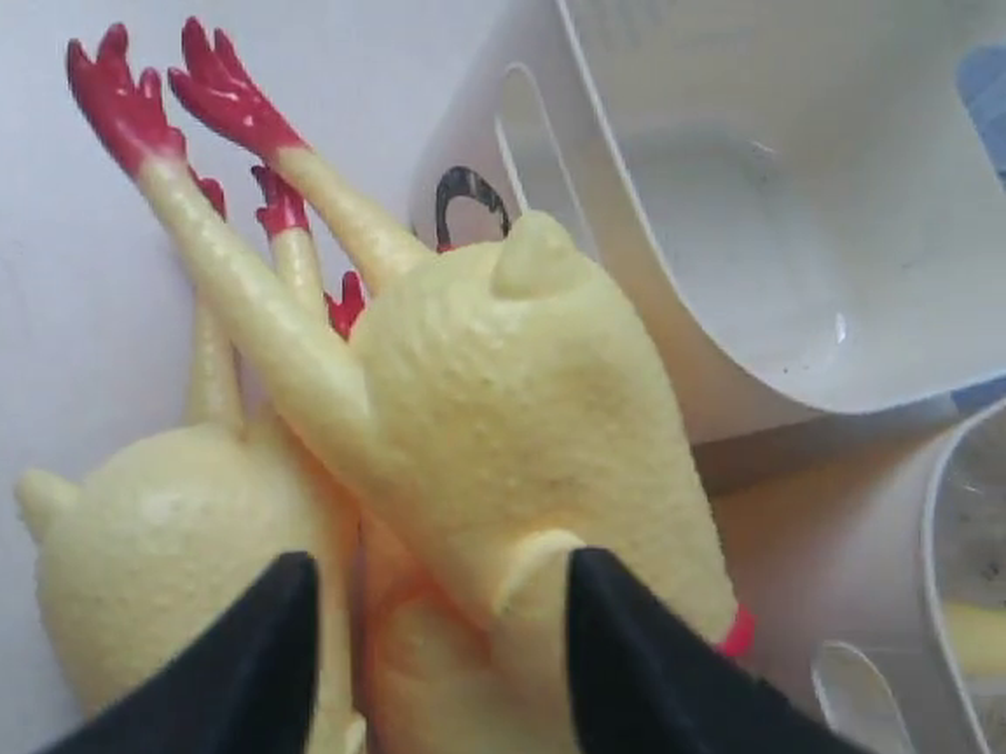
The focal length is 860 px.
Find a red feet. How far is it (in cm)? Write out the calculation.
Position in the image: (123, 112)
Edge pixels: (87, 115), (159, 85)
Apparent size = sqrt((159 - 87)^2 + (115 - 85)^2) = 78 px
Actual size ≈ 2.1 cm
Depth = focal length * actual size / apparent size = 860 * 2.1 / 78 = 23.2 cm
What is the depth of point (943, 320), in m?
0.376
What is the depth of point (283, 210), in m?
0.255
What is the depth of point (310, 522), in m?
0.218
